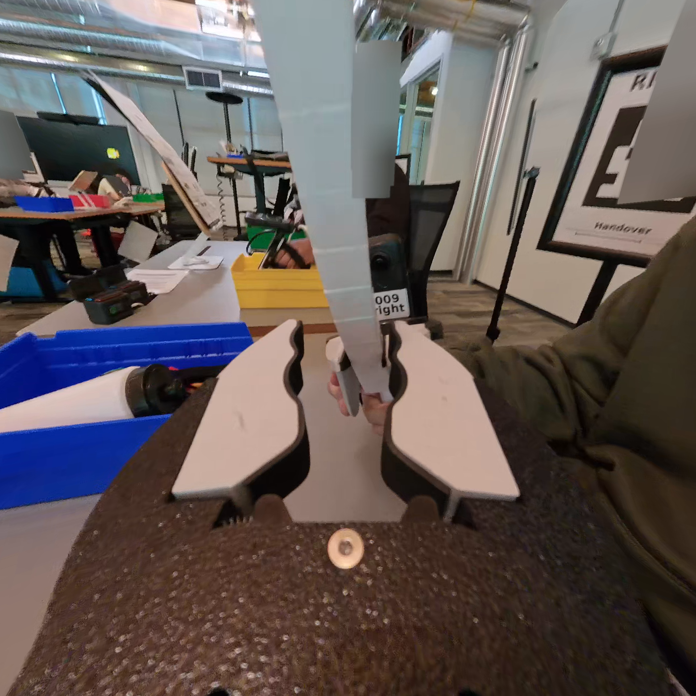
Input: How much further from the camera does point 85,143 appear to be than point 447,20?
Output: 2.09 metres.
Input: please estimate depth for point 414,552
Output: 0.05 metres.
Input: At what distance from the camera does point 11,222 appear?
Output: 2.27 metres.
Input: I'd like to know which is nearer the camera: point 230,340 or point 586,463.
Output: Point 586,463.
Input: Along the viewing direction, how far away is point 73,111?
Output: 4.96 metres.
